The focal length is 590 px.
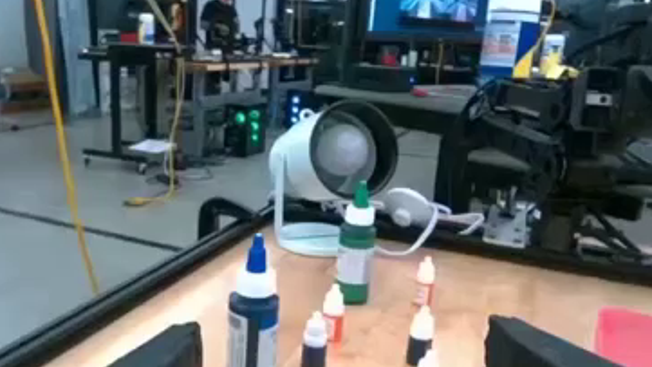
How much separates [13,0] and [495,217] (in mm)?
5086

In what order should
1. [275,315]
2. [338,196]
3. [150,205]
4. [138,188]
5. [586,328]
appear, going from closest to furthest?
[275,315] < [586,328] < [338,196] < [150,205] < [138,188]

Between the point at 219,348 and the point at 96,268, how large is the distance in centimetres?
196.9

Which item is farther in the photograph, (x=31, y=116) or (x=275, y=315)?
(x=31, y=116)

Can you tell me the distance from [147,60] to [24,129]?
6.488 feet

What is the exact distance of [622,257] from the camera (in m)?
0.710

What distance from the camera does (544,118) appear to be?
2.422 ft

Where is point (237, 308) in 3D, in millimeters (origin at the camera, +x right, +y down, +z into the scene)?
(-58, 81, 373)

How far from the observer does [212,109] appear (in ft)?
12.108

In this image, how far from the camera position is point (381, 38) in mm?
1187

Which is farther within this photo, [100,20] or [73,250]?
[100,20]

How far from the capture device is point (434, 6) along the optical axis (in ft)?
4.330

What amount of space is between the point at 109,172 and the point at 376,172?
3.372 meters

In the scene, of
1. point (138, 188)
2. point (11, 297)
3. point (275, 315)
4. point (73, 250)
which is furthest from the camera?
point (138, 188)

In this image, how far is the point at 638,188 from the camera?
34.98 inches

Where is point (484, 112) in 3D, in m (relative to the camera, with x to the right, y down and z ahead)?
(0.236, -0.104, 0.906)

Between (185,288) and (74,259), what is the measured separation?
1994 mm

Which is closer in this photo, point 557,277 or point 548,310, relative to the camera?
point 548,310

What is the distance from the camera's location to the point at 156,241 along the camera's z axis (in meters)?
2.567

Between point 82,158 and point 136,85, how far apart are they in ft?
2.381

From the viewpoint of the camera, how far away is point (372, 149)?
0.650 metres

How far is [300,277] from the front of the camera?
24.32 inches

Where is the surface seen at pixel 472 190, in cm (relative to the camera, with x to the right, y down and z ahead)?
(25.4, 1.4, 104.6)
